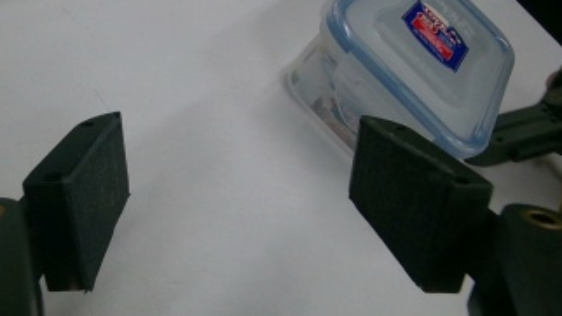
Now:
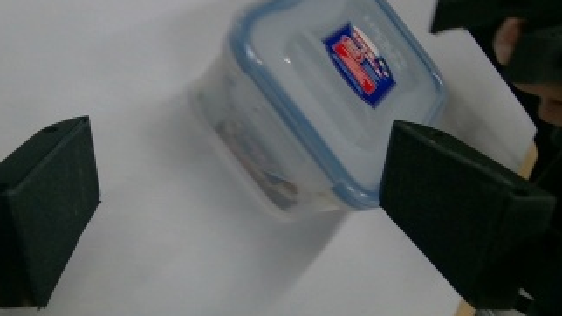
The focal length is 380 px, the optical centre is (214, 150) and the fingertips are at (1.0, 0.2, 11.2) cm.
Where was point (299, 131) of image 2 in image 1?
[399, 95]
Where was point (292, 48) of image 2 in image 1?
[379, 26]
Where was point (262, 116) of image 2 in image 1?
[364, 86]
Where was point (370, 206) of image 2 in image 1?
[468, 153]
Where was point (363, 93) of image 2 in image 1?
[444, 59]
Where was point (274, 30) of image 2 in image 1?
[363, 13]
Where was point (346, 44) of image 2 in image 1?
[421, 19]
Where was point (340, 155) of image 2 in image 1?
[436, 112]
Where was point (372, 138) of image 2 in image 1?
[459, 97]
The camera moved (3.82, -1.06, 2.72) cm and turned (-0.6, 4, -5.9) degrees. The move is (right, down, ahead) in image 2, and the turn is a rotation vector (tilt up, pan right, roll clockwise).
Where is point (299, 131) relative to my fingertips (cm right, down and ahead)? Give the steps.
Match in image 1: (399, 95)
Lens distortion: small
With the camera's turn undone = (399, 95) rotated by (0.6, -4, 5.9) degrees = (372, 110)
Shift in x = 372 - 299 = 73 px
Pixels from centre = 372 - 214 = 158 px
Depth = (focal length · move right - pixels from centre · move ahead) / shift = (380 · 3.82 - 158 · 2.72) / 73 = (1451.6 - 429.76) / 73 = 1021.84 / 73 = 14.0 cm
Right of the camera = (x - centre x) · depth / focal length = (299 - 214) · 14.0 / 380 = 3.1 cm
Down from the camera = (y - centre y) · depth / focal length = (131 - 150) · 14.0 / 380 = -0.7 cm
From the fingertips = (right, down, depth) - fingertips = (3.1, -0.7, 14.0) - (1.0, 0.2, 11.2) = (2.1, -0.9, 2.8) cm
Would closing now pinch that exact spot? no
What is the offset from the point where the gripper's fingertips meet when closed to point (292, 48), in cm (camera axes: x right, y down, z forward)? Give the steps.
Match in image 1: (379, 26)
Lens distortion: small
With the camera's turn undone = (379, 26) rotated by (0.6, -4, 5.9) degrees = (360, 41)
Shift in x = 360 - 292 = 68 px
Pixels from centre = 360 - 214 = 146 px
Depth = (focal length · move right - pixels from centre · move ahead) / shift = (380 · 3.82 - 146 · 2.72) / 68 = (1451.6 - 397.12) / 68 = 1054.48 / 68 = 15.5 cm
Right of the camera = (x - centre x) · depth / focal length = (292 - 214) · 15.5 / 380 = 3.2 cm
Down from the camera = (y - centre y) · depth / focal length = (48 - 150) · 15.5 / 380 = -4.2 cm
From the fingertips = (right, down, depth) - fingertips = (3.2, -4.2, 15.5) - (1.0, 0.2, 11.2) = (2.2, -4.4, 4.3) cm
Would closing now pinch that exact spot? no
